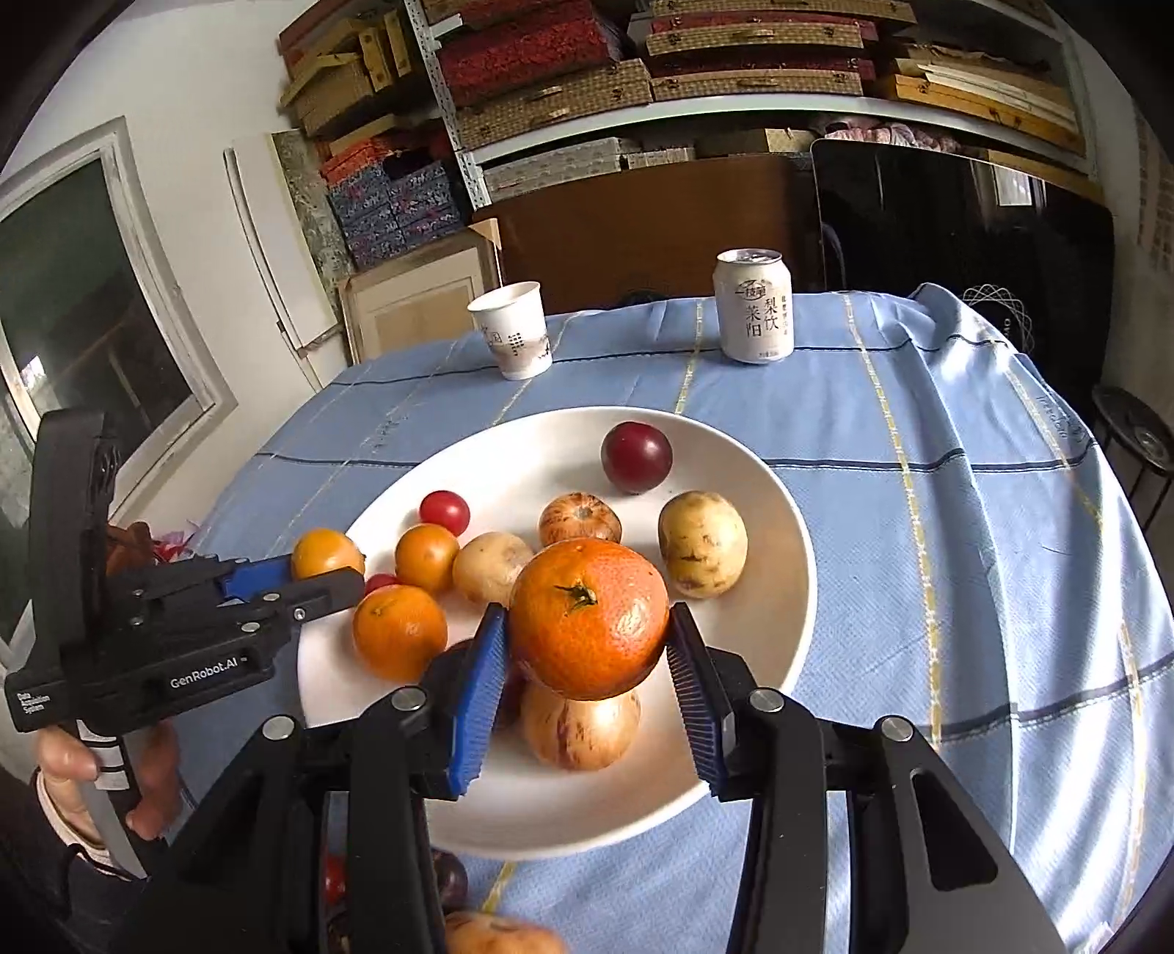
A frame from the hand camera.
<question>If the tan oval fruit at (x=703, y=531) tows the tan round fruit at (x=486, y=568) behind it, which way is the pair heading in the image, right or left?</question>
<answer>right</answer>
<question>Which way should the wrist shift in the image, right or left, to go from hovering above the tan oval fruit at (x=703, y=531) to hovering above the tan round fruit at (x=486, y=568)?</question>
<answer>left</answer>
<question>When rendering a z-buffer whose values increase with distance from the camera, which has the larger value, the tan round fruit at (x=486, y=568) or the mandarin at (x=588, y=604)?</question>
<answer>the tan round fruit</answer>
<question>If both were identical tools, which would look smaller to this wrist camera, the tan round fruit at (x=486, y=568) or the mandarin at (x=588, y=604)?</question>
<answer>the tan round fruit</answer>
